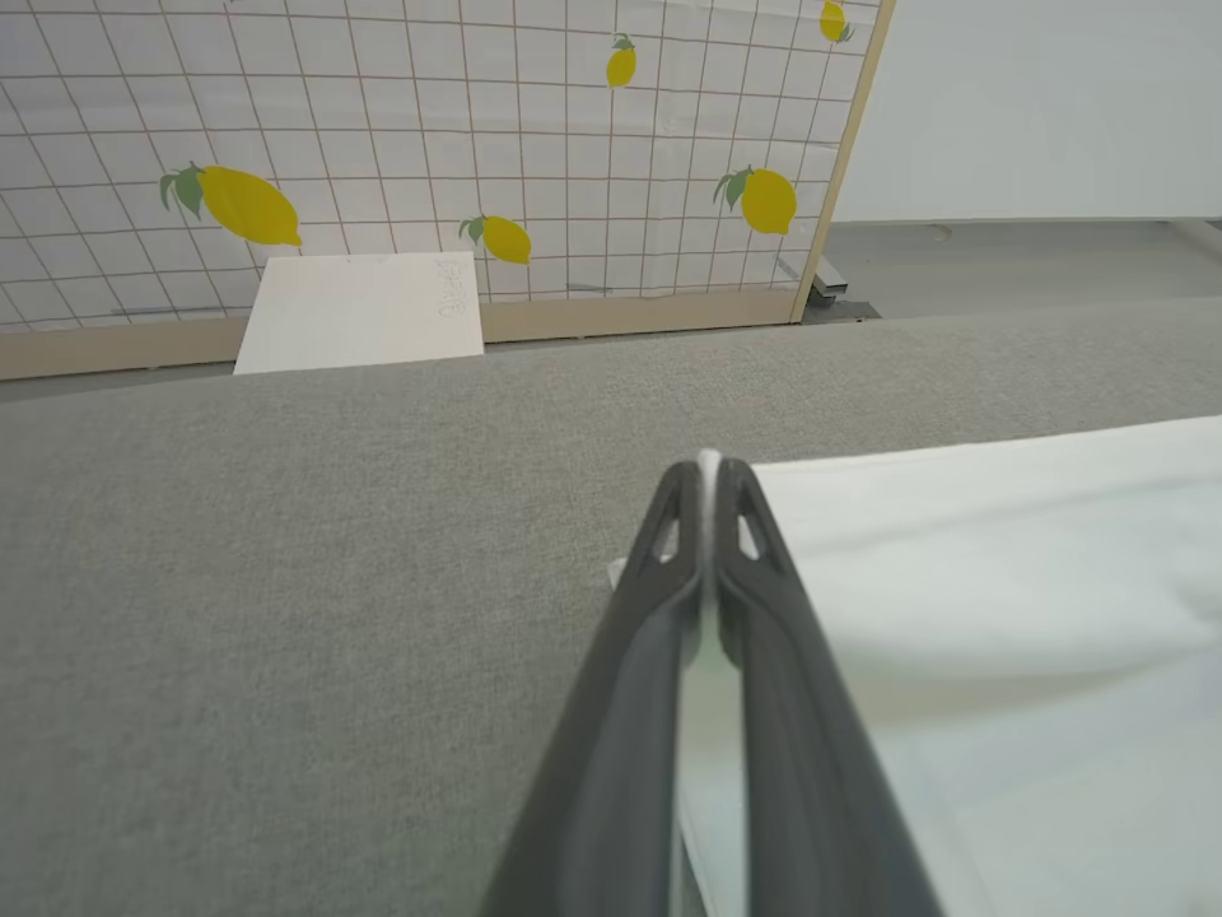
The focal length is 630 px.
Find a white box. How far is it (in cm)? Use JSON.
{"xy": [364, 308], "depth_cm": 65.8}
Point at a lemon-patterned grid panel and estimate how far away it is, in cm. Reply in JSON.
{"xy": [382, 126], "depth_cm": 63.0}
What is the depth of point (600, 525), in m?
0.238
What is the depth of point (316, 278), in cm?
68.5
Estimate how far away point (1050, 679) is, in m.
0.208
